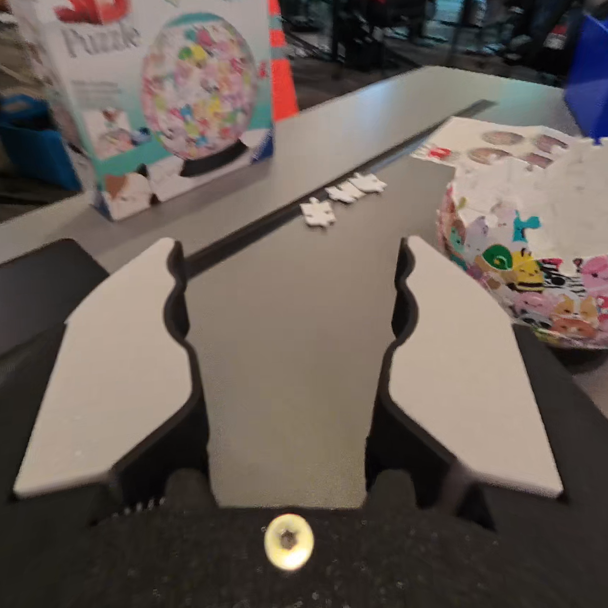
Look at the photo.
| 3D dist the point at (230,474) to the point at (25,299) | 19 cm. |
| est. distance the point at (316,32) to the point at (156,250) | 510 cm. |
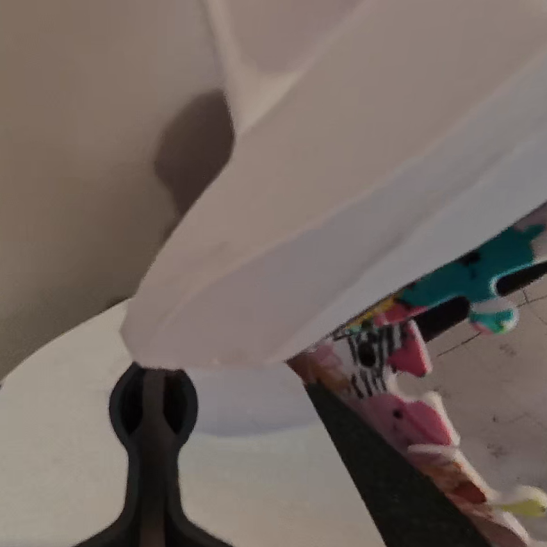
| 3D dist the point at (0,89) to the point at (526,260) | 14 cm. |
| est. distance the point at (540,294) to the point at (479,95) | 17 cm. |
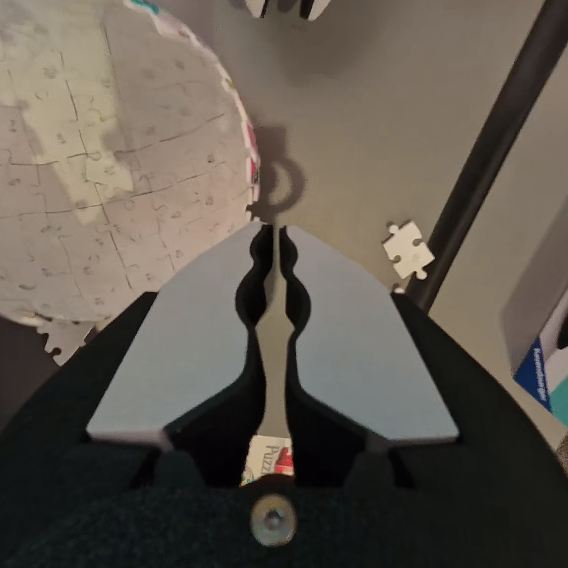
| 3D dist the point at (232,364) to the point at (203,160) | 10 cm. |
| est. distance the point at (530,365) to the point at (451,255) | 11 cm. |
